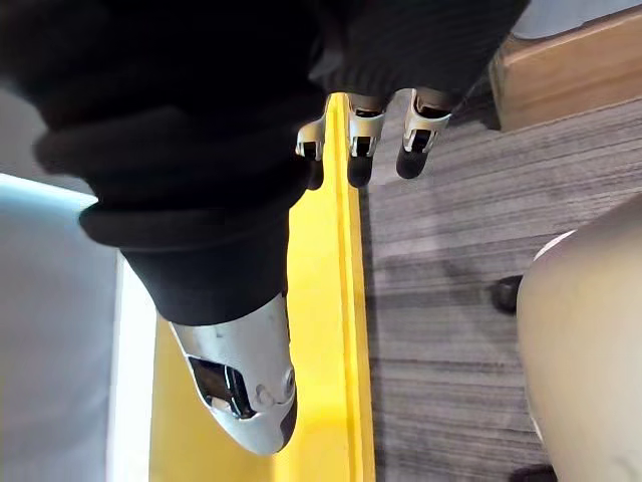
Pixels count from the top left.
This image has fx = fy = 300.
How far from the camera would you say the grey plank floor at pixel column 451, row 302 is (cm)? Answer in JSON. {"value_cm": 55.8}
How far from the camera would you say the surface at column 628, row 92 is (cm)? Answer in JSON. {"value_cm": 45.5}
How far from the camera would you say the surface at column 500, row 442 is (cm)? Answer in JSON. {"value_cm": 49.5}
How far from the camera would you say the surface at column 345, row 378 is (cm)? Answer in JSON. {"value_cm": 41.6}
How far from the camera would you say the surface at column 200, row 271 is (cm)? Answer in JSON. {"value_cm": 6.1}
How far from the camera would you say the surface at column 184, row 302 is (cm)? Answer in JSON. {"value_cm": 6.5}
